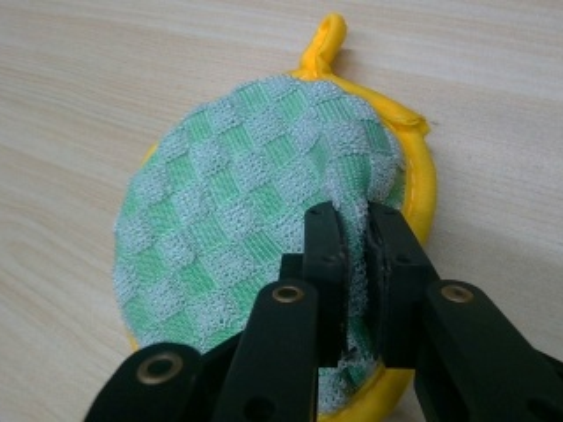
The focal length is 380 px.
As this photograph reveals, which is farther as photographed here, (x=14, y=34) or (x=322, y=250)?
(x=14, y=34)

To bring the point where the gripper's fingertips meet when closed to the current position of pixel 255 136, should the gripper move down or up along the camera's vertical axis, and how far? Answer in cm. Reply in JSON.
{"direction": "up", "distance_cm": 3.1}

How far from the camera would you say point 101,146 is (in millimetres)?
191

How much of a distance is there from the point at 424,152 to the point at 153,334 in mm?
103

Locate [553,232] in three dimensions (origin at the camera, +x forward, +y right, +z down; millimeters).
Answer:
(114, 87, 7)

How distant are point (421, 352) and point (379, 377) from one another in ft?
0.071

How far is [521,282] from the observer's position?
11.4cm

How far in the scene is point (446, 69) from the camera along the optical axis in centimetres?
14.0

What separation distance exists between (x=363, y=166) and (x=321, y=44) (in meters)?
0.068

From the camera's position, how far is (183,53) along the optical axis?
0.615ft

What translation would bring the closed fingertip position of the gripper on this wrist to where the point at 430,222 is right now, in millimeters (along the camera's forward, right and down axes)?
(11, 30, -3)

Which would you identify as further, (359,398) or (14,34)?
(14,34)

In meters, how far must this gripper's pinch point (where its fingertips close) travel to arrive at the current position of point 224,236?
0.036

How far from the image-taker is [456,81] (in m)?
0.137

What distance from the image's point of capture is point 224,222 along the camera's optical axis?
11.9cm

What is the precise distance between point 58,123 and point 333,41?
147mm

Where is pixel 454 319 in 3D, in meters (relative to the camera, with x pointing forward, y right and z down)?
(0.061, 0.029, 0.018)

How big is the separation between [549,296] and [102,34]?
0.776ft

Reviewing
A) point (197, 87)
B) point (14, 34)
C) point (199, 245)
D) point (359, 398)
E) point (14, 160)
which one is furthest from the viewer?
point (14, 34)

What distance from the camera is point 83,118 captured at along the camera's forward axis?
20.0 cm

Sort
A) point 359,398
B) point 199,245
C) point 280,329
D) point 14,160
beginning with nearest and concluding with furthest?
point 280,329, point 359,398, point 199,245, point 14,160

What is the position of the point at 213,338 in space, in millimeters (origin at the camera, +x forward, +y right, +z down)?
(108, -18, 35)

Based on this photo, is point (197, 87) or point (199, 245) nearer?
point (199, 245)

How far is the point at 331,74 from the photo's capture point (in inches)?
5.80

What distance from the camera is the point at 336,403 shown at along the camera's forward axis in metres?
0.089

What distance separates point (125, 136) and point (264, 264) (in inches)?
4.55

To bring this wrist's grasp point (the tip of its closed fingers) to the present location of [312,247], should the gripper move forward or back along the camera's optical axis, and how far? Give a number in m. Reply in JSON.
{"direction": "back", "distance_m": 0.029}
